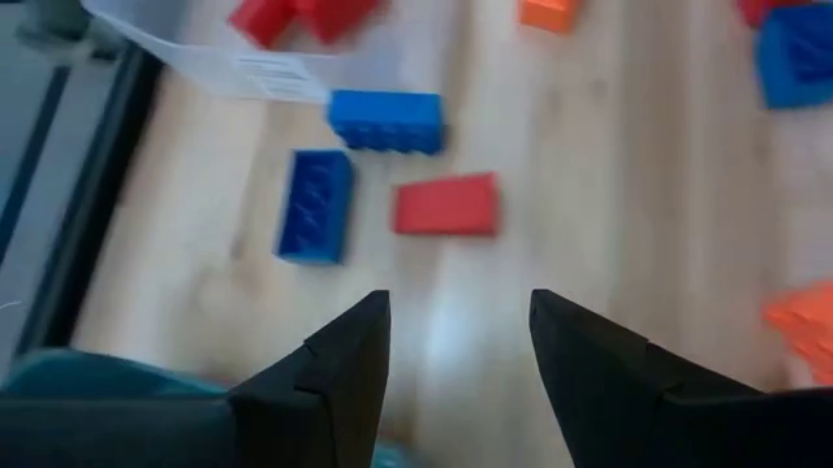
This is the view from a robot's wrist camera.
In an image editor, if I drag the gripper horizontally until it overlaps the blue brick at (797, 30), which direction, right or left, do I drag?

Right.

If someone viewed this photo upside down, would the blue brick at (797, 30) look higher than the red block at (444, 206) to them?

No.

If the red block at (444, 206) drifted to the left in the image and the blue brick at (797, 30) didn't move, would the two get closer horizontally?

No.

